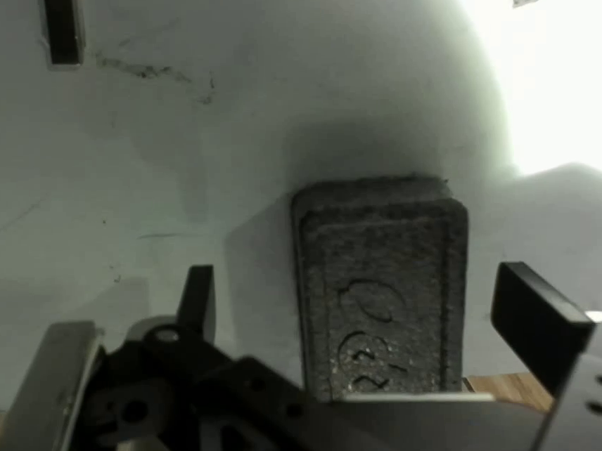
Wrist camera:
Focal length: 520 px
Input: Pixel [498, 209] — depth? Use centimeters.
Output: 18.3 cm
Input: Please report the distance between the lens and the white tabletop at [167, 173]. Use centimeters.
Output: 17.8 cm
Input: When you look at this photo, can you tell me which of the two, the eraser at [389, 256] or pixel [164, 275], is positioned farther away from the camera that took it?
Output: Pixel [164, 275]
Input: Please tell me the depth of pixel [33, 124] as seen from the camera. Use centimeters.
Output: 17.3 cm
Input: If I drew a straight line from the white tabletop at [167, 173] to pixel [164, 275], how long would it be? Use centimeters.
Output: 3.9 cm
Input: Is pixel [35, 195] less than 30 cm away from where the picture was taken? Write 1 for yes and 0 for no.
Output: 1
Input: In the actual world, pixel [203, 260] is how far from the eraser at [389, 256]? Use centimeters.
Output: 7.0 cm
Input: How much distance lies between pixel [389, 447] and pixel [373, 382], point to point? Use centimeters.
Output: 8.5 cm
